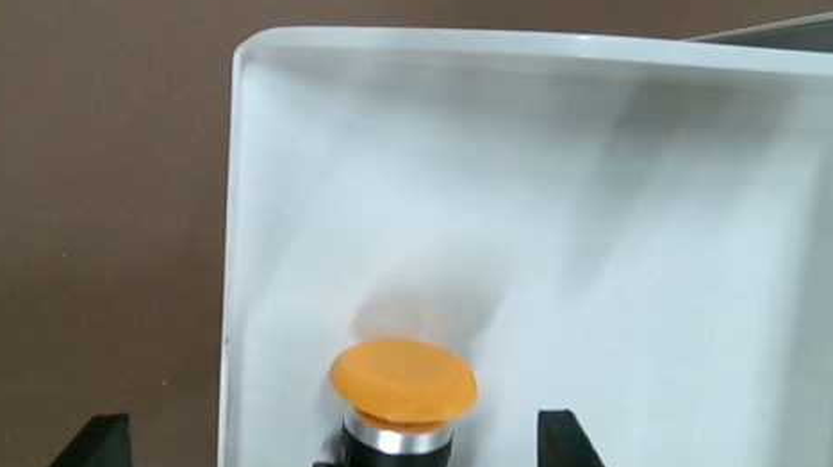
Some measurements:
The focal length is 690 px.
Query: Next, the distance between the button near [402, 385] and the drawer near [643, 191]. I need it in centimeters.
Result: about 9 cm
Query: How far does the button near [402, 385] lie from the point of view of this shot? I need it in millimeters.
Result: about 175 mm
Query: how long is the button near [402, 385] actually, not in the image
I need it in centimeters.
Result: about 4 cm
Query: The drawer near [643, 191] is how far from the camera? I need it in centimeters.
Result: about 20 cm
